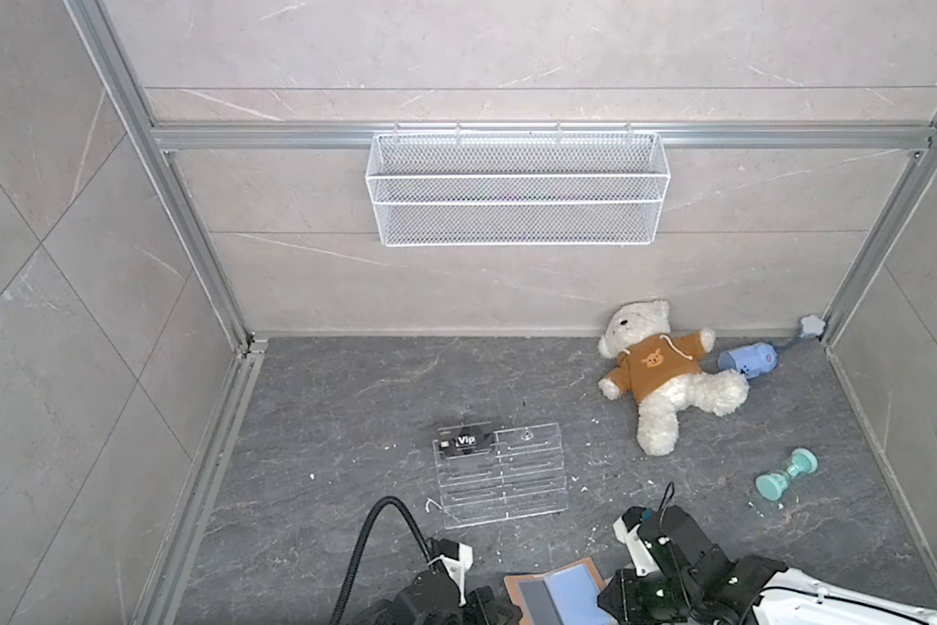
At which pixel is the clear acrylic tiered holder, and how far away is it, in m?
(500, 472), 0.969 m
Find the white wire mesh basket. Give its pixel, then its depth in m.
(457, 180), 0.923 m
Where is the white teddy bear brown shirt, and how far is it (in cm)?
(662, 371), 106.4 cm
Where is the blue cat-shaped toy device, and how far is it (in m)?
(755, 361), 1.131 m
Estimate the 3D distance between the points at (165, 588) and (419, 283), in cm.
66.1
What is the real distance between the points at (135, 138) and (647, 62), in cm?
75.4
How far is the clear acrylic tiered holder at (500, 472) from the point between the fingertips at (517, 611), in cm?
22.0
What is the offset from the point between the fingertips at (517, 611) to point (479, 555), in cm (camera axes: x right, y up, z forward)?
-5.6, 4.7, 10.9
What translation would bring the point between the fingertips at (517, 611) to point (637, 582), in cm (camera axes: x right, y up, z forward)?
15.0, 5.6, -5.2
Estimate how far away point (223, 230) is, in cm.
108.8
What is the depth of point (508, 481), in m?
0.972
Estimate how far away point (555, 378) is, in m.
1.163
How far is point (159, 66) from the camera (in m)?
0.874
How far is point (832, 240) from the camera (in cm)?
111.1
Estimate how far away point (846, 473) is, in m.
1.035
